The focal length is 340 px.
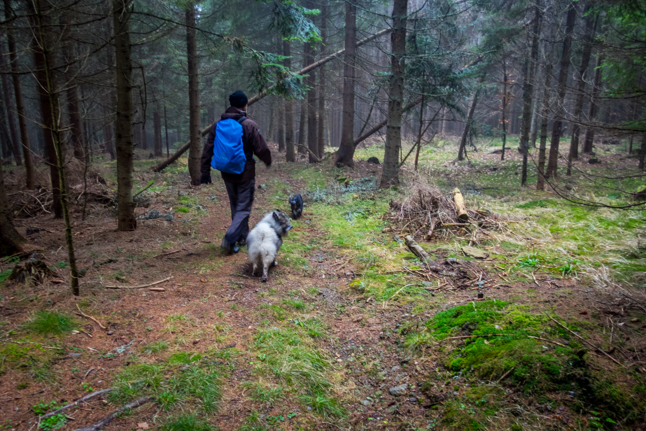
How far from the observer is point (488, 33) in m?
14.0

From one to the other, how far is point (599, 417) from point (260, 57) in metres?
7.55

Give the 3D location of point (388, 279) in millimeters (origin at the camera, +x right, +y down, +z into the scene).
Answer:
(1003, 975, 5187)

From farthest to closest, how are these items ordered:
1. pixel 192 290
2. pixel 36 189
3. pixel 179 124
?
pixel 179 124, pixel 36 189, pixel 192 290

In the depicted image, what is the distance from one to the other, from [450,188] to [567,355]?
31.0 feet

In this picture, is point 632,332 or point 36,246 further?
point 36,246

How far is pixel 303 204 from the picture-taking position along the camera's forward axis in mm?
10241

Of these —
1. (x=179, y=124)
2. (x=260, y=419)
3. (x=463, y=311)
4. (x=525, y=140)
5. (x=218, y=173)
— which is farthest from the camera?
(x=179, y=124)

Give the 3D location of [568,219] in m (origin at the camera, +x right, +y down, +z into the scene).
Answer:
(5.36, 0.10, 7.45)

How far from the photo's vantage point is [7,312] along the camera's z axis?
10.7ft

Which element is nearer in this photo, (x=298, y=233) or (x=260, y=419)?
(x=260, y=419)

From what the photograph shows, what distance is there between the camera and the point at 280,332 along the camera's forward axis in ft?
12.4

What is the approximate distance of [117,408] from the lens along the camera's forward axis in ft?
8.06

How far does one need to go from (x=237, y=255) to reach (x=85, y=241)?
2676 millimetres

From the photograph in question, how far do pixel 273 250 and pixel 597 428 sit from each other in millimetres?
4023

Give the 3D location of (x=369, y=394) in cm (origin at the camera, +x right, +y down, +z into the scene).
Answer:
(42, 163, 309)

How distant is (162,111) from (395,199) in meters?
21.5

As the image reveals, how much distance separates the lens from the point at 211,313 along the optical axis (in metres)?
3.97

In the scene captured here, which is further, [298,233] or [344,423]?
[298,233]

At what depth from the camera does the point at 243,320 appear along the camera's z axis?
392 centimetres

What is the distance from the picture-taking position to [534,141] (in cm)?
1867

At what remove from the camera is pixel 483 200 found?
9.87m

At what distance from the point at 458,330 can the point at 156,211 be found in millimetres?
7173
